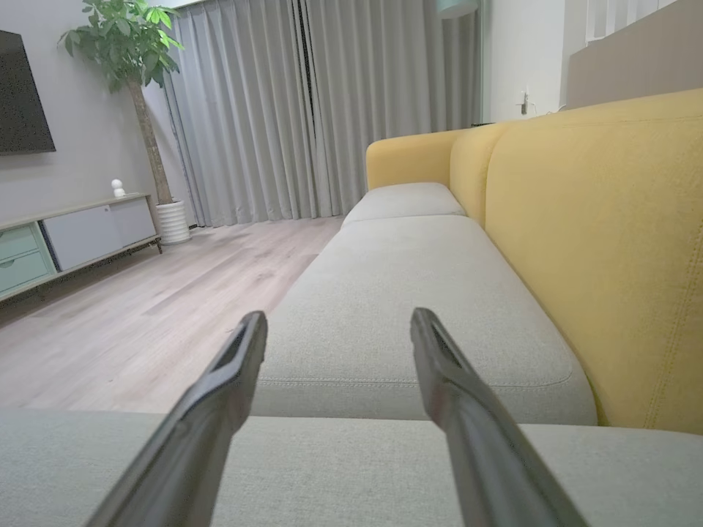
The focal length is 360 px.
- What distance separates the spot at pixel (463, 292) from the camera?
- Roughly 70.7cm from the viewpoint.
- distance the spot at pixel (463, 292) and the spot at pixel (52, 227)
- Straight line: 236.7cm.
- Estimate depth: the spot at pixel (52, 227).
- Approximately 200.8cm.
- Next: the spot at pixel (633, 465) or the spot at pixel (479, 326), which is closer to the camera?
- Going with the spot at pixel (633, 465).
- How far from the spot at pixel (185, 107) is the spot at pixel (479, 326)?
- approx 396.0cm
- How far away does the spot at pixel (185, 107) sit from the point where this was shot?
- Somewhere near 364.9cm.
